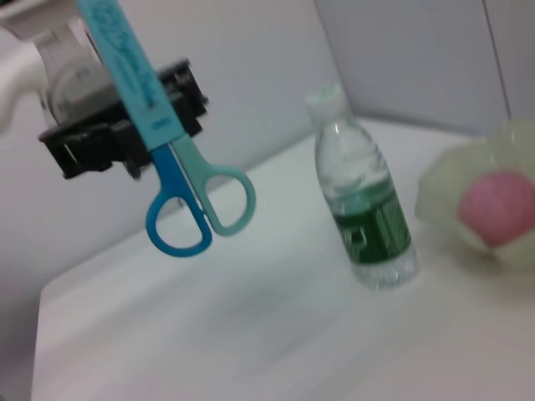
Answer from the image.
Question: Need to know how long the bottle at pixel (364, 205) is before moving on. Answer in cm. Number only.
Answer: 18.2

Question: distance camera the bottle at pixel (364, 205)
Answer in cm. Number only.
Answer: 41.7

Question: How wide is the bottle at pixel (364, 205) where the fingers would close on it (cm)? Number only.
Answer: 5.8

